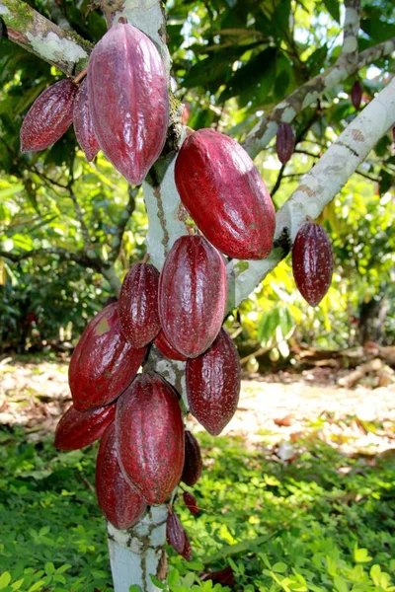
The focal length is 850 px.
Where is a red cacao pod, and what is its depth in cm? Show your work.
Location: (127, 100)
Edges: (121, 23), (135, 183)
Size in pixels = sqrt((135 - 121)**2 + (183 - 23)**2) = 161 px
True size ~ 20.5 cm
Distance = focal length * true size / size in pixels = 850 * 20.5 / 161 = 108.2 cm
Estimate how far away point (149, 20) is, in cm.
126.4
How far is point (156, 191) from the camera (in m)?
1.363
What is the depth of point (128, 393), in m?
1.369
